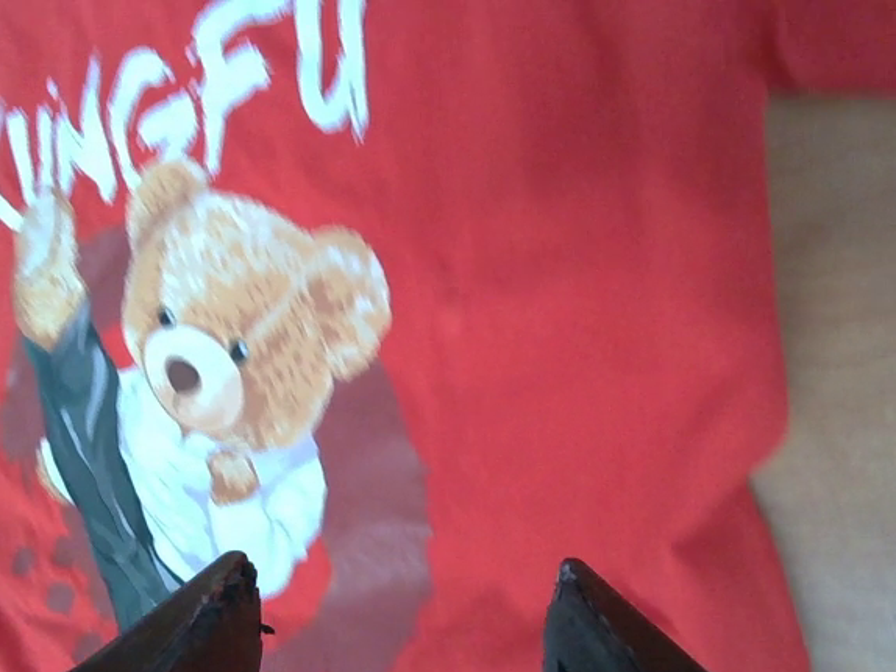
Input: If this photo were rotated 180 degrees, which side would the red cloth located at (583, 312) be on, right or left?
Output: Left
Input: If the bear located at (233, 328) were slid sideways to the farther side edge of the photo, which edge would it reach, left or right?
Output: Right
